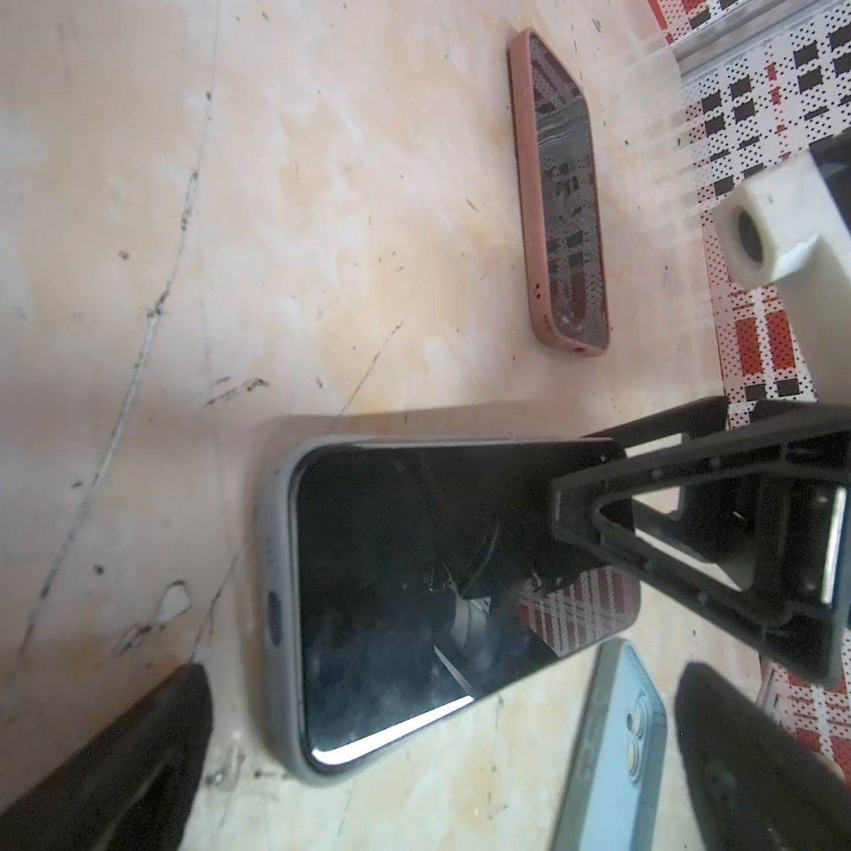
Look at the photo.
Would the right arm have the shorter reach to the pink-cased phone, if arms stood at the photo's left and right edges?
yes

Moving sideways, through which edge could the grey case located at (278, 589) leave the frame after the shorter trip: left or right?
left

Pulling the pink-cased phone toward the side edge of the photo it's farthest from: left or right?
left

